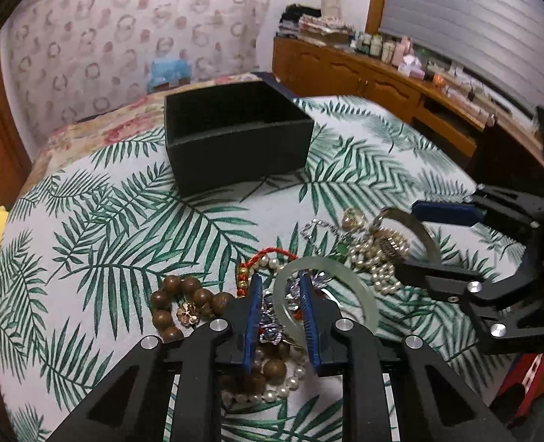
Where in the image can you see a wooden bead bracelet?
[166, 305]

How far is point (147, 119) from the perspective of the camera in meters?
0.898

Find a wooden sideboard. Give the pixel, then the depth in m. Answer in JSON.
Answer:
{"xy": [394, 82], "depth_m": 0.974}

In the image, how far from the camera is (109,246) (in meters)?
0.160

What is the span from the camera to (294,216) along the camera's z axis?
19.1 centimetres

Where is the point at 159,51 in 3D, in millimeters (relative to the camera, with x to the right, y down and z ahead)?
(-933, -1378, 1325)

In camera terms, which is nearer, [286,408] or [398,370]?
[398,370]

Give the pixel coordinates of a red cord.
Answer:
[269, 249]

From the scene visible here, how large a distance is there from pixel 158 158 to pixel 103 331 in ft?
0.624

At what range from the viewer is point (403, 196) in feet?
0.715

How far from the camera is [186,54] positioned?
1.454 m

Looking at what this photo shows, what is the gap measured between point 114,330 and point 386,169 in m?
0.309

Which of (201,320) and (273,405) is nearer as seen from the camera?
(273,405)

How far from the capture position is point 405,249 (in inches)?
6.75

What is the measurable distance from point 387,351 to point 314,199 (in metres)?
0.155

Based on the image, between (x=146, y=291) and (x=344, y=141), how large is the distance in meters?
0.275

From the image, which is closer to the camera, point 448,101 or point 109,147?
point 109,147

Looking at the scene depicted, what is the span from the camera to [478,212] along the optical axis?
11.7cm

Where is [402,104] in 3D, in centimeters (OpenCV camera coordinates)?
(70.8, -64.2, 98.9)

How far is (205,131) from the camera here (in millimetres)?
268

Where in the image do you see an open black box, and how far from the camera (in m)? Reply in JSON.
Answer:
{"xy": [237, 138], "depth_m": 0.171}

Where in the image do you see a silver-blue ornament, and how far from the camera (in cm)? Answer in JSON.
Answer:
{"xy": [269, 325], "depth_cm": 11.4}

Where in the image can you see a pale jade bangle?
(357, 287)
